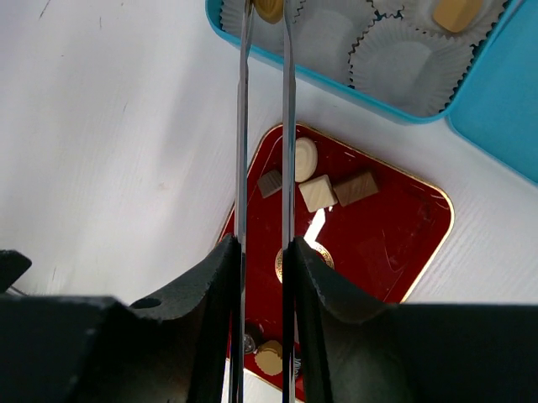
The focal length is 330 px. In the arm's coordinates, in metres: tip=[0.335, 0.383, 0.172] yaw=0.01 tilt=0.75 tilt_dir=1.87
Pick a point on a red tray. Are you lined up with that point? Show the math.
Red tray: at (382, 239)
Spot straight below the gripper: (307, 198)
Offset right in the image: about 0.064 m
Offset up in the image: about -0.036 m
Image right, in the arm's axes = (cos(yaw), sin(yaw)) = (cos(0.01), sin(0.01)) = (1.000, 0.010)
Image up, in the arm's axes = (-sin(yaw), cos(yaw)) = (-0.010, 1.000)
Move = offset right * image right + offset up * image up = 0.064 * (1.000, 0.010) + (-0.036) * (-0.010, 1.000) = (0.064, -0.035) m
New position = tip + move = (0.335, 0.383) + (0.064, -0.035) = (0.399, 0.348) m
Distance to move = sqrt(0.064^2 + (-0.035)^2) = 0.073 m
Lined up (within 0.02 m)? 0.073 >= 0.02, so no
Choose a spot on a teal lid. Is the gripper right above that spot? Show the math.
Teal lid: at (493, 113)
Spot straight below the gripper: (307, 198)
Offset right in the image: about 0.138 m
Offset up in the image: about 0.070 m
Image right, in the arm's axes = (cos(yaw), sin(yaw)) = (cos(0.01), sin(0.01)) = (1.000, 0.010)
Image up, in the arm's axes = (-sin(yaw), cos(yaw)) = (-0.010, 1.000)
Move = offset right * image right + offset up * image up = 0.138 * (1.000, 0.010) + 0.070 * (-0.010, 1.000) = (0.137, 0.071) m
New position = tip + move = (0.335, 0.383) + (0.137, 0.071) = (0.472, 0.454) m
Distance to move = sqrt(0.137^2 + 0.071^2) = 0.154 m
Lined up (within 0.02 m)? 0.154 >= 0.02, so no
